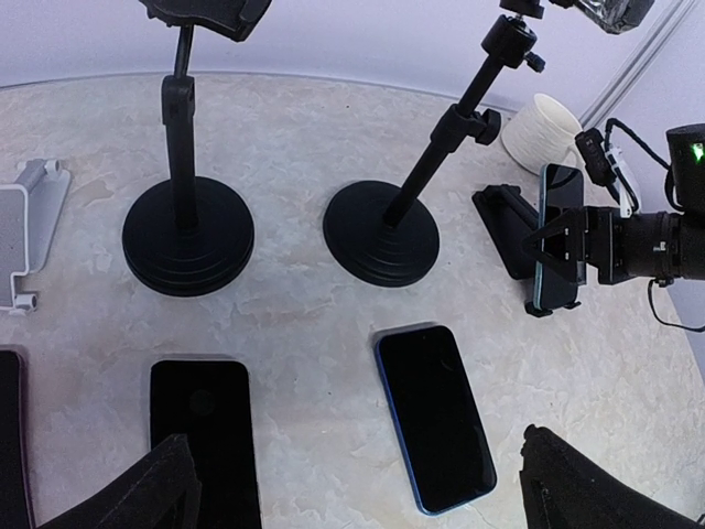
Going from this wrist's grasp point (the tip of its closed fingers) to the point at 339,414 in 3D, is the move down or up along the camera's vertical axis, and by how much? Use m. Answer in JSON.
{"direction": "down", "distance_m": 0.058}

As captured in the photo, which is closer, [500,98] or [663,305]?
[663,305]

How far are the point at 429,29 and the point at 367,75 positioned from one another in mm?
115

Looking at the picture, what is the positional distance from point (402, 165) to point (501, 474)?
331 mm

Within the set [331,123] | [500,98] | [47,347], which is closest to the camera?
[47,347]

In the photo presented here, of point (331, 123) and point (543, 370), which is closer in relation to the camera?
point (543, 370)

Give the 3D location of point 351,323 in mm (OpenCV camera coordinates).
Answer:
(-1, 47, 310)

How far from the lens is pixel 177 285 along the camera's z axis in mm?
271

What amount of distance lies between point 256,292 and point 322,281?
0.184 feet

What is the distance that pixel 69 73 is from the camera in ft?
1.244

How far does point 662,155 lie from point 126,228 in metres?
0.820

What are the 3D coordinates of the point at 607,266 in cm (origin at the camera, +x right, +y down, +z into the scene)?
(21.1, 0.1, 27.7)

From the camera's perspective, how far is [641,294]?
1.513 feet

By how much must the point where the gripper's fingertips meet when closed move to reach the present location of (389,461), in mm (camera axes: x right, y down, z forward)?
(25, 93, 166)

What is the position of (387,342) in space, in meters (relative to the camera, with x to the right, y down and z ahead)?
(0.026, 0.060, 0.300)

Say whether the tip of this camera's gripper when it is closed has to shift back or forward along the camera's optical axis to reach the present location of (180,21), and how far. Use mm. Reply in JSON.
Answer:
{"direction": "forward", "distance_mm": 46}

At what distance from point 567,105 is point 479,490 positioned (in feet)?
2.348

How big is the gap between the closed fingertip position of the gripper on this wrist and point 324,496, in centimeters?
17.8

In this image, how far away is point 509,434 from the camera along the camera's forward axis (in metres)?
0.296

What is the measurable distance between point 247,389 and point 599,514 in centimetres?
23.1

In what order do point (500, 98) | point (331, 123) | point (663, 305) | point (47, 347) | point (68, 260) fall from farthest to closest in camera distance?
point (500, 98) > point (663, 305) > point (331, 123) > point (68, 260) > point (47, 347)

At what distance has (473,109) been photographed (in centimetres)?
24.3

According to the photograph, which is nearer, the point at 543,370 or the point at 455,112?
the point at 455,112

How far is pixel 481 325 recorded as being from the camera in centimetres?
34.6

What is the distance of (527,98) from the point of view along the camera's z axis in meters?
0.620

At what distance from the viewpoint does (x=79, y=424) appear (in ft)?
0.674

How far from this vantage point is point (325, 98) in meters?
0.455
